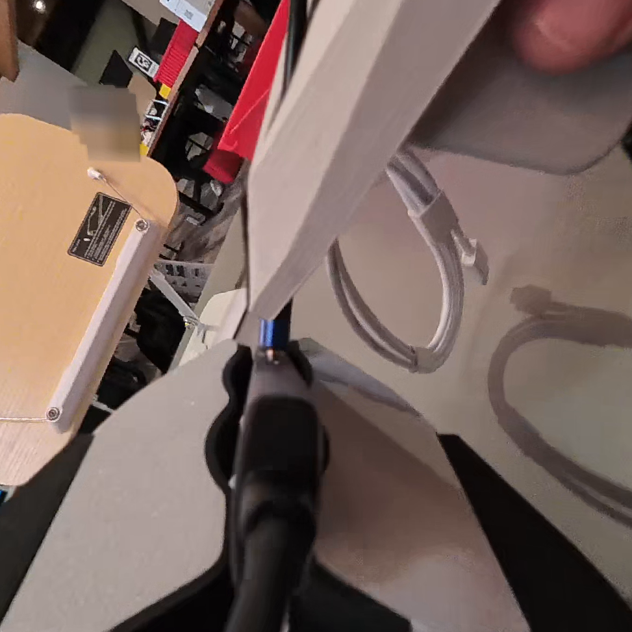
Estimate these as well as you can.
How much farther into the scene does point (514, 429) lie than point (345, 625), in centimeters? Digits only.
14.3
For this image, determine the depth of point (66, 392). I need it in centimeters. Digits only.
43.3
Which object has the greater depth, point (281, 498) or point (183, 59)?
point (183, 59)
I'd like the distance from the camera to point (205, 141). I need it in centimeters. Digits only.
519.5
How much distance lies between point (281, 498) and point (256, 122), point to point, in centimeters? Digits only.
42.2
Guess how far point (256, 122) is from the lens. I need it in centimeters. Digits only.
44.3
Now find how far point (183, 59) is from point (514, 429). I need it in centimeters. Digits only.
308.3
